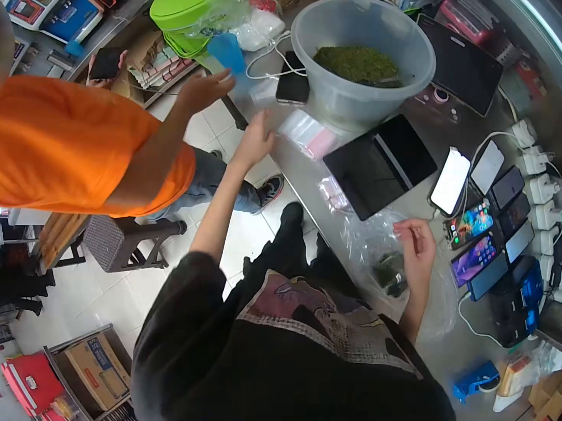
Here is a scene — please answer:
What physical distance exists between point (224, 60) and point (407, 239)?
2.030ft

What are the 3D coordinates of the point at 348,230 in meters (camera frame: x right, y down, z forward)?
(0.149, 0.043, 0.509)

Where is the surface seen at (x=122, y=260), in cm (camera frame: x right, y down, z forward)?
(-76.7, 24.1, 95.2)

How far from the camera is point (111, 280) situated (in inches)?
56.57

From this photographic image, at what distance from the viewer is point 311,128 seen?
1.732 ft

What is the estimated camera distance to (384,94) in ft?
0.99

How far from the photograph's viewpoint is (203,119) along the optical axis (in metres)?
1.36

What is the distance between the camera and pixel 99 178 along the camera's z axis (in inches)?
8.26

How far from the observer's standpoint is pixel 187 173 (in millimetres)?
547

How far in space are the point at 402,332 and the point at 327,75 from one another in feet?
1.38

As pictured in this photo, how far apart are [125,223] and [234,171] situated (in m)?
0.85

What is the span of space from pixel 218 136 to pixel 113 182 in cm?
125.1

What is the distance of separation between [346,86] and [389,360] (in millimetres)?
364

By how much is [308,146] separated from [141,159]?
0.35 metres

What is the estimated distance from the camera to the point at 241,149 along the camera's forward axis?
1.388 feet

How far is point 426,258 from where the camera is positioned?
0.31 meters

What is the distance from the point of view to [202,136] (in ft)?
4.42

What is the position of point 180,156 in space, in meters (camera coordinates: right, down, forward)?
(-0.230, -0.127, 0.505)
